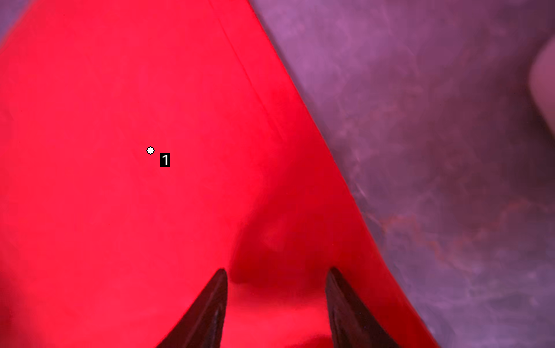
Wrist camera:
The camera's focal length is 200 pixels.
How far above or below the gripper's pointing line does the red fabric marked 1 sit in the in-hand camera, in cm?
up: 4.8 cm
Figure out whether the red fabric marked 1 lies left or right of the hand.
left
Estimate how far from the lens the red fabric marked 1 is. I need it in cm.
11.0 cm
